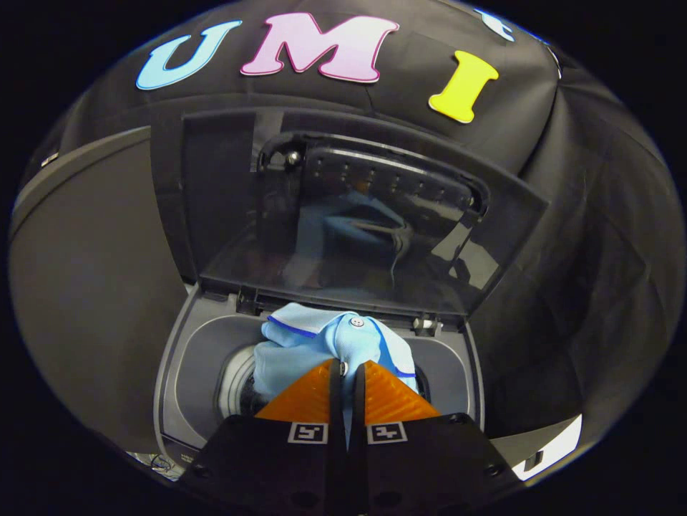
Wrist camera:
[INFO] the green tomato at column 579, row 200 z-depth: Not found
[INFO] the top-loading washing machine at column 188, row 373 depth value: 7.2in
